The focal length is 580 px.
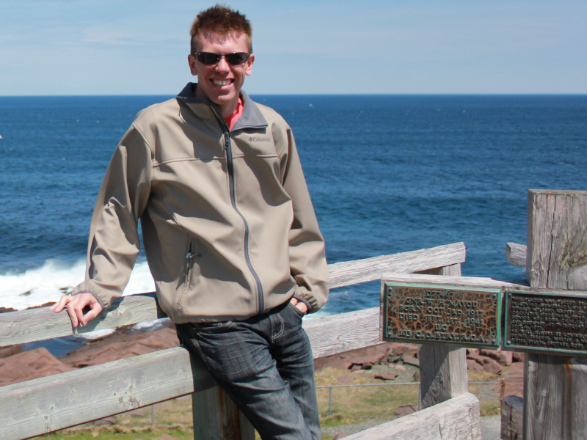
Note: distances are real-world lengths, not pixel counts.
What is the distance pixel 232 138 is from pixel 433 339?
1.44m

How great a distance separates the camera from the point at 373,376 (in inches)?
451

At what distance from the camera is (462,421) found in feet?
10.3

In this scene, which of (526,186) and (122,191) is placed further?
(526,186)

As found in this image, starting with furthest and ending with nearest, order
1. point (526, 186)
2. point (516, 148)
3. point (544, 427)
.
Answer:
point (516, 148) → point (526, 186) → point (544, 427)

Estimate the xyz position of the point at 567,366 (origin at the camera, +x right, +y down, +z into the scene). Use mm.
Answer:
(1353, 723, 2869)

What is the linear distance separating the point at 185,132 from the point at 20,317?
3.17 ft

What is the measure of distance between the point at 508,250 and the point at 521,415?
893mm

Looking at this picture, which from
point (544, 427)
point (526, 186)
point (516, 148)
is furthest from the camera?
point (516, 148)

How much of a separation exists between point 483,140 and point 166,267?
3123 inches

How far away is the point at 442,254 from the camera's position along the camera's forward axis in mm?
3443

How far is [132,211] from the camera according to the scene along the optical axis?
95.2 inches

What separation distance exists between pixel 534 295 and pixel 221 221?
62.3 inches

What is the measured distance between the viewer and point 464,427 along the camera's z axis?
314 centimetres

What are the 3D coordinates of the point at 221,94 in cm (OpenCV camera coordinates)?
(-30, -53, 242)

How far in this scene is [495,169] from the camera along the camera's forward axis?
50729 mm

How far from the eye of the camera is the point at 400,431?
2.87 metres

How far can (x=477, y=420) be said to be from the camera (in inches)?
126

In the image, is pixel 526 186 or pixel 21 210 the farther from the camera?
pixel 526 186

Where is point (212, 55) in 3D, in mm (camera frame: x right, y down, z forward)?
(-340, -691, 2418)

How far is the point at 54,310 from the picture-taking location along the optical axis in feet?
7.32

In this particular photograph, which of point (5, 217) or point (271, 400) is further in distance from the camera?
point (5, 217)

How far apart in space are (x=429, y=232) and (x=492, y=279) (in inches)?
1037
